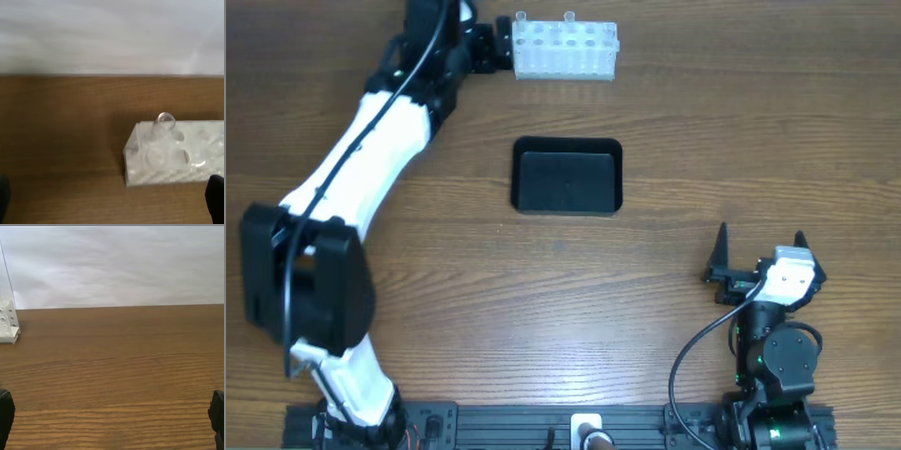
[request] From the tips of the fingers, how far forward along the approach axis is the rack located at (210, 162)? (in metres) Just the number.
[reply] 0.107
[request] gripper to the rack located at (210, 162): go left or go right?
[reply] right
